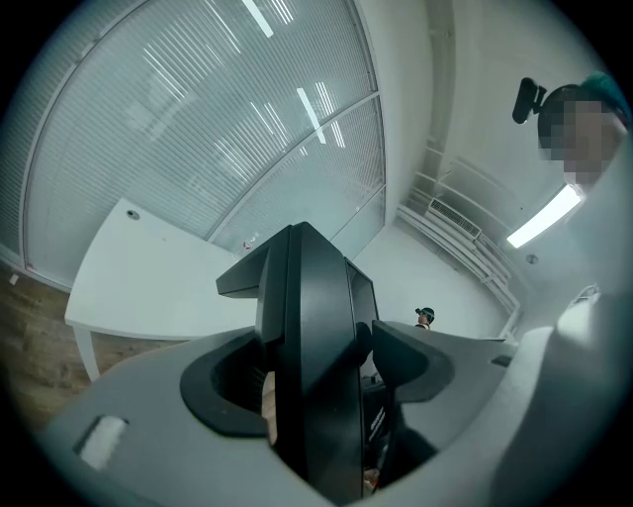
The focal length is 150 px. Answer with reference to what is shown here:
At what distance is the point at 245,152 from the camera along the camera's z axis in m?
0.653

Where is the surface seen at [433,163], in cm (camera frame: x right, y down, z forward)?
(193.5, -148.7, 190.6)

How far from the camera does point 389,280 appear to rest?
2491 millimetres

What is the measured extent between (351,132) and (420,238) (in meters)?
2.603

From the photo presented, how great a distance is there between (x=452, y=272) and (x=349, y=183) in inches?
109.14

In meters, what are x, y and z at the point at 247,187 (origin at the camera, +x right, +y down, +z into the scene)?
(-0.410, -0.382, 0.787)

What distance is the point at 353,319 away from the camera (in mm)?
110

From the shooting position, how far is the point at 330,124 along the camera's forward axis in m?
0.793

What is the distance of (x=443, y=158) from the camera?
1646 mm

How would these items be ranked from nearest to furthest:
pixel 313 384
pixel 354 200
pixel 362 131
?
pixel 313 384 < pixel 362 131 < pixel 354 200

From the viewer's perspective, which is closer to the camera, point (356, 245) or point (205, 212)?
point (205, 212)

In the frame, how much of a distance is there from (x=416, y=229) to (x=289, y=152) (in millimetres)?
2990

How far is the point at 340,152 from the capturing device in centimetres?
103.9

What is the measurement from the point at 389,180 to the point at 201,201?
6.676 feet

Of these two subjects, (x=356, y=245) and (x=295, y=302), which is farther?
(x=356, y=245)

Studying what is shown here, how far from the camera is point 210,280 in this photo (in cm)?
61.4

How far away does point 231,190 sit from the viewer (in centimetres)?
73.8

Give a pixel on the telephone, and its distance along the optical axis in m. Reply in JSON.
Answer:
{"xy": [312, 328], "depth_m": 0.085}
